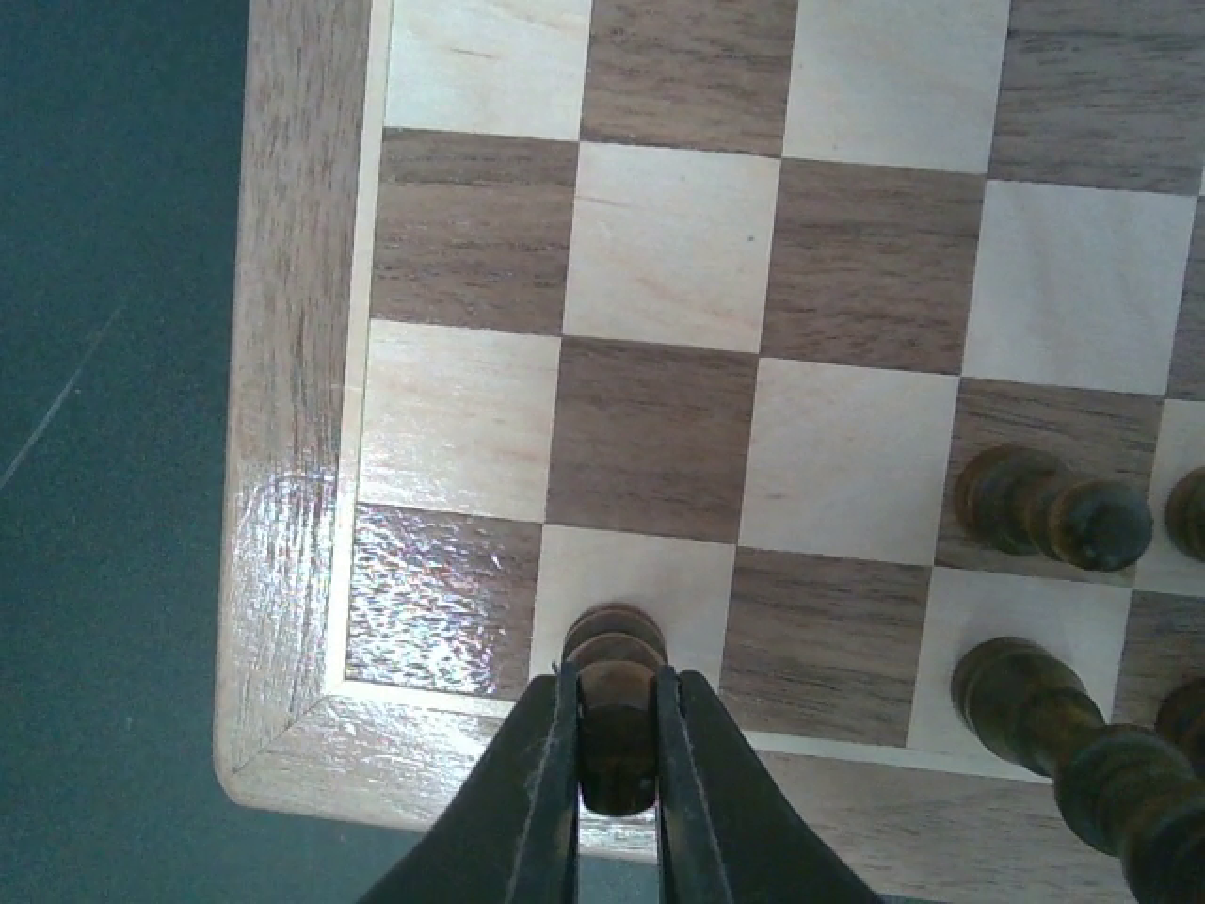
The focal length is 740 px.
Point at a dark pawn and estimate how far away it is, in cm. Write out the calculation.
Location: (1019, 500)
Edge pixels: (956, 485), (1152, 534)
Span in the image = √((1152 − 956)² + (534 − 485)²) = 202 px
Physical span ≈ 2.7 cm
Distance from the camera = focal length × physical span ÷ span in the image = 740 × 2.7 ÷ 202 = 9.9 cm
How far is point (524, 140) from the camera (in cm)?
11.2
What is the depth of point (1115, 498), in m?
0.086
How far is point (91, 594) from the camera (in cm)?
14.9
